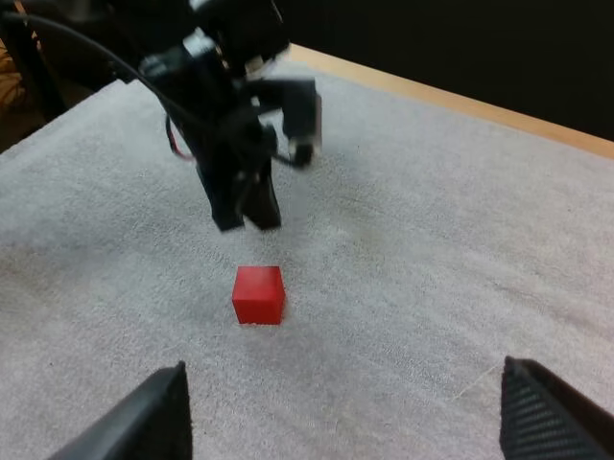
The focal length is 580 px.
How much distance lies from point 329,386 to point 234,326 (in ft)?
0.36

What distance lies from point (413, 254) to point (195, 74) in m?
0.28

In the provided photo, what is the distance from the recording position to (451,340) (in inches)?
20.07

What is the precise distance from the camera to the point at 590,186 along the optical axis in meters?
0.62

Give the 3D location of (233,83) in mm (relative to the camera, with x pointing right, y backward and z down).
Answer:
(-62, -453, -120)

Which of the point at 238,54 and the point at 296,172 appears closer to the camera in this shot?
the point at 238,54

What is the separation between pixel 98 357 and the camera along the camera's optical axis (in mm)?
532

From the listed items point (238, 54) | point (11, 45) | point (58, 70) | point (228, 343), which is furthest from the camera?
point (58, 70)

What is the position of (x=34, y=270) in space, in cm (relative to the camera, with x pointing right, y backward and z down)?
(-29.1, -61.1, 3.3)

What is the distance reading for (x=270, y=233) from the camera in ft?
2.03

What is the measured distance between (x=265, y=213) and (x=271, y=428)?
7.15 inches

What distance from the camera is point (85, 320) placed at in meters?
0.56

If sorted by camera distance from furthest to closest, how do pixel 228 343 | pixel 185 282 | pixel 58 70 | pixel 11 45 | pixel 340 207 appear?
pixel 58 70 > pixel 11 45 > pixel 340 207 > pixel 185 282 > pixel 228 343

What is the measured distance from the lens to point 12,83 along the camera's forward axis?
7.160 ft

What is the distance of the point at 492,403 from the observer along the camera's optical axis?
468 millimetres

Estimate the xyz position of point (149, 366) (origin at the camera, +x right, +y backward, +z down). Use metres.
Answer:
(-0.146, -0.521, 0.113)

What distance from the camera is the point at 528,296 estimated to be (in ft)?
1.75

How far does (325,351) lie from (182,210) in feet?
0.81

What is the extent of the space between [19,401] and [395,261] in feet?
1.18

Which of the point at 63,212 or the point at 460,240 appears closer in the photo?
the point at 460,240

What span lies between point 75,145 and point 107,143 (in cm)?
4.3

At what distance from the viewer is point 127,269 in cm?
60.2

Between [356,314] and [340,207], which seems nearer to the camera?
[356,314]
